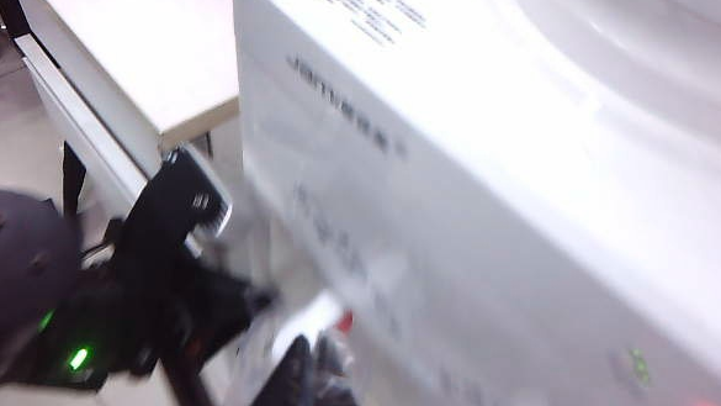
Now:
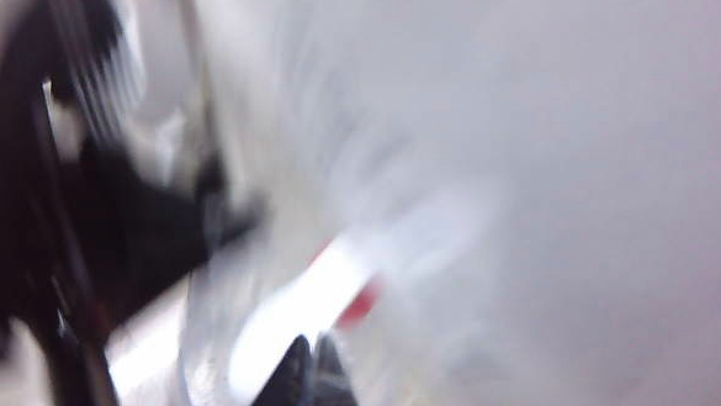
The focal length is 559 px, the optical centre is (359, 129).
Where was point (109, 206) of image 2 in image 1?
[190, 289]
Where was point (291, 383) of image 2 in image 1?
on the gripper
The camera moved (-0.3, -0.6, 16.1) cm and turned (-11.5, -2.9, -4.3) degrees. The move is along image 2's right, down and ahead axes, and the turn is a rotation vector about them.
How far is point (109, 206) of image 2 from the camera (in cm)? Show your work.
Match in image 1: (190, 289)
Lens distortion: small
With the camera's turn undone = (190, 289) rotated by (11.5, 2.9, 4.3) degrees = (219, 160)
Disparity in x = 219 − 109 = 110 px
Pixels from centre = 219 − 359 = -140 px
Depth = (focal length × move right − pixels from centre × move ahead) ÷ disparity = (559 × (-0.3) − (-140) × 16.1) ÷ 110 = (-167.7 − (-2254)) ÷ 110 = 2086.3 ÷ 110 = 19.0 cm
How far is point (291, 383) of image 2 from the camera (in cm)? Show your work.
Match in image 1: it moves with the camera, so can't triangulate
Depth ≈ 8.4 cm
